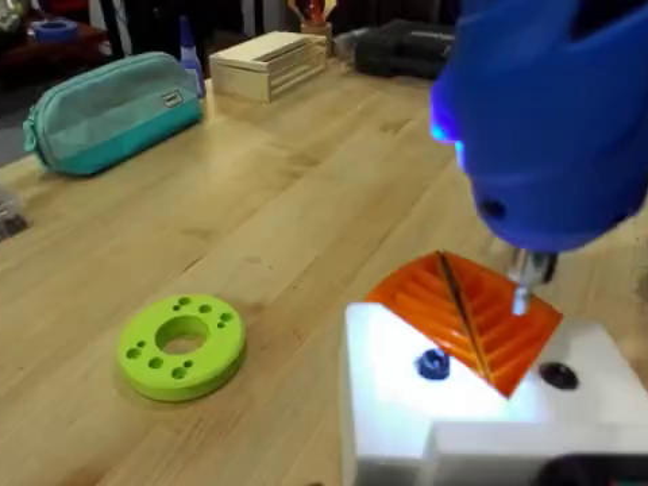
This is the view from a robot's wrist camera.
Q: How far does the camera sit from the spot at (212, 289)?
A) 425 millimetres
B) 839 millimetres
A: A) 425 millimetres
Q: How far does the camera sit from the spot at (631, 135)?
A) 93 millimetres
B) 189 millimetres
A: A) 93 millimetres
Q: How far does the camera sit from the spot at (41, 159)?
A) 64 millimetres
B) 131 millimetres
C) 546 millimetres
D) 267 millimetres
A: C) 546 millimetres
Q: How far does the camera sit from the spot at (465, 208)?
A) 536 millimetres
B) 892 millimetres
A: A) 536 millimetres
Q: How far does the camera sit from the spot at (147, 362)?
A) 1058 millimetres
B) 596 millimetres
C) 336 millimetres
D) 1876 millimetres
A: C) 336 millimetres
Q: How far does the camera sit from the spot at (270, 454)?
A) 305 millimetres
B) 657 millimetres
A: A) 305 millimetres
